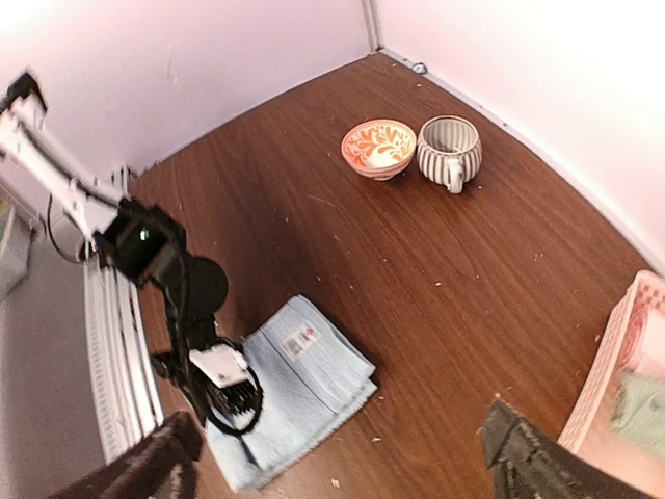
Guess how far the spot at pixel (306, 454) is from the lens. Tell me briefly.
Estimated at 0.356 m.
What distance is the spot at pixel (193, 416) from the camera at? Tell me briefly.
Looks like 0.401 m.
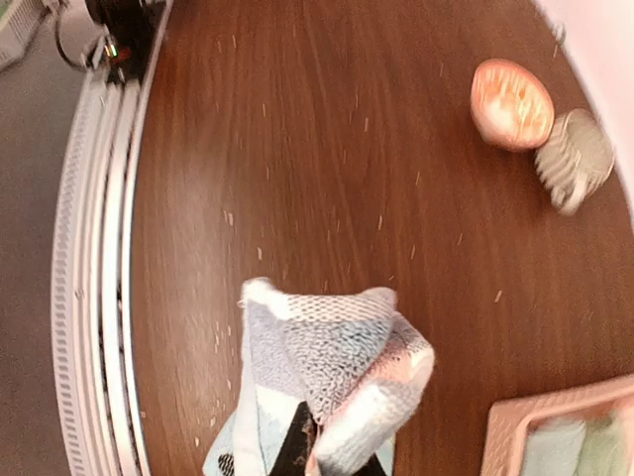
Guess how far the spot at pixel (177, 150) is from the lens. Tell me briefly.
Estimated at 0.376 m.
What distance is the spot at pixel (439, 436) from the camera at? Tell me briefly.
Looks like 0.302 m.
